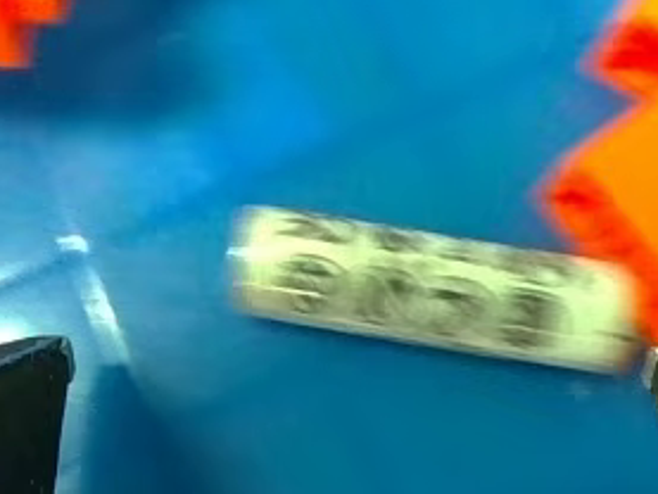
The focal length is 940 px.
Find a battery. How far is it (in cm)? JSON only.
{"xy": [321, 271], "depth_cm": 11.0}
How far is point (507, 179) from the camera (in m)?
0.123
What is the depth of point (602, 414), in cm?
11.7
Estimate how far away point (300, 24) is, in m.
0.125
